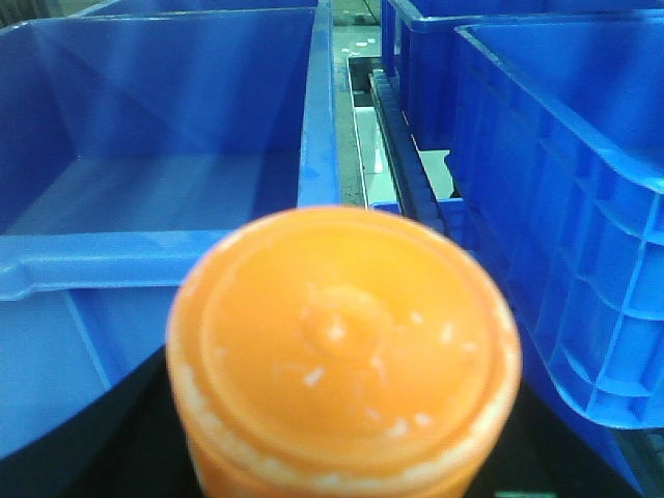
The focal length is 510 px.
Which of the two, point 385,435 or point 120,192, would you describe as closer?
point 385,435

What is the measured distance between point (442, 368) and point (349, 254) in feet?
0.07

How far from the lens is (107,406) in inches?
3.28

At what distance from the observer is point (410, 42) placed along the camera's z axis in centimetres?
59.6

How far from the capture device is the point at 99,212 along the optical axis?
1.799 feet

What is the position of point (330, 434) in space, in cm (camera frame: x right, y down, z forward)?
(0.1, 2.7, 6.6)

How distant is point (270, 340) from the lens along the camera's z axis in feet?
0.24

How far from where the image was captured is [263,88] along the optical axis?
23.65 inches

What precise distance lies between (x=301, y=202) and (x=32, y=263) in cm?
10.4

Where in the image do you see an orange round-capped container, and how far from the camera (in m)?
(342, 343), 0.072 m

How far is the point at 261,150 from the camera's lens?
63.9 centimetres

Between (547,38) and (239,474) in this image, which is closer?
(239,474)

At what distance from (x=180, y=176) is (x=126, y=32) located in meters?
0.17

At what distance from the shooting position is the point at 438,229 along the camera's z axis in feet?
1.63

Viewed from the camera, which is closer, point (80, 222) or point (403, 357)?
point (403, 357)

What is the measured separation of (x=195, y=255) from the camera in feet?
0.63

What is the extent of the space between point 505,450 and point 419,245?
34 millimetres

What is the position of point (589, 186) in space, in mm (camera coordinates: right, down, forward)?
(147, -21, 282)
